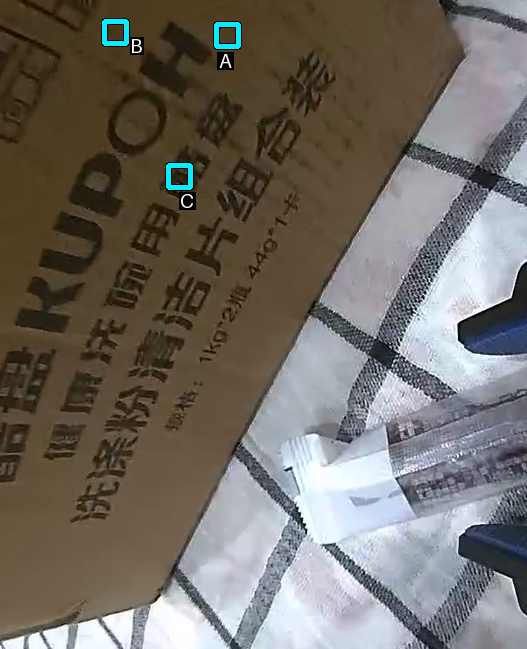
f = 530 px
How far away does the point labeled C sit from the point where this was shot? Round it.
about 4 inches
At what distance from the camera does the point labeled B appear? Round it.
about 3 inches
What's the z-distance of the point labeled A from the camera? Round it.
about 4 inches
